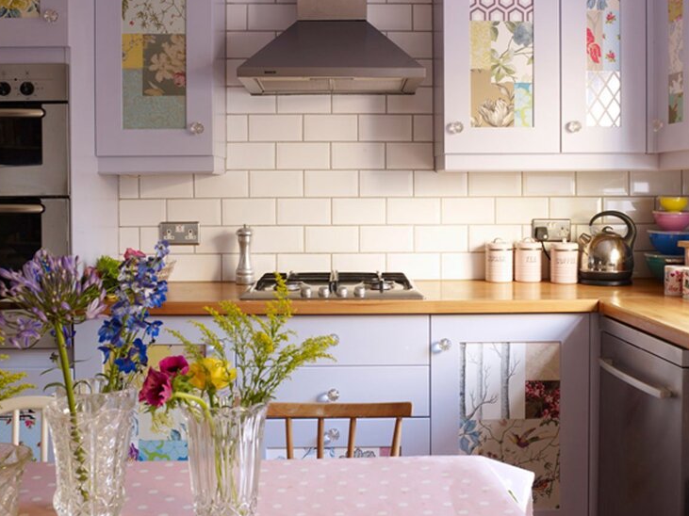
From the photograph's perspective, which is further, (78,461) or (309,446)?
(309,446)

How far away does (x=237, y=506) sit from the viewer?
4.08 feet

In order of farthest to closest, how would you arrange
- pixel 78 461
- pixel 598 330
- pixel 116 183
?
pixel 116 183 > pixel 598 330 > pixel 78 461

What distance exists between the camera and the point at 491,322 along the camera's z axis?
9.25ft

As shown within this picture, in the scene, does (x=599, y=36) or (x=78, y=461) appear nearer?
(x=78, y=461)

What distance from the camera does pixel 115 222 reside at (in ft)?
11.2

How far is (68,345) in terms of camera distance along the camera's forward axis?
2.88 meters

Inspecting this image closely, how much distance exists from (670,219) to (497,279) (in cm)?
71

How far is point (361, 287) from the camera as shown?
2894mm

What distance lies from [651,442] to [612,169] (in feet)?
3.73

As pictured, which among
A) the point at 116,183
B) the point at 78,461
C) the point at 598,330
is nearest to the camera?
the point at 78,461

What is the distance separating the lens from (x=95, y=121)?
122 inches

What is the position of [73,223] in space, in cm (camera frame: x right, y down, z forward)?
(-90, -11, 290)

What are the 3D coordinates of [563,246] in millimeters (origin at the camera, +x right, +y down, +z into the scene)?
(841, -45, 3276)

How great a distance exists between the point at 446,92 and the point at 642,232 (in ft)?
3.49

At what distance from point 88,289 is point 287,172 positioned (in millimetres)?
2383

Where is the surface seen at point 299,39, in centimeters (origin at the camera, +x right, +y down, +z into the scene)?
(-16, -80, 312)

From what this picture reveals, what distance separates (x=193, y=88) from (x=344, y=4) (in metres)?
0.66

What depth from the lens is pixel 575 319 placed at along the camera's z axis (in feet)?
9.24

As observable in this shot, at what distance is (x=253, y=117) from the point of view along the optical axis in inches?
135

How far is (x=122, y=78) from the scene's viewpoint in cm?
310

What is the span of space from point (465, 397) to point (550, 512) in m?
0.48

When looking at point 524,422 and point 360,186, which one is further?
point 360,186
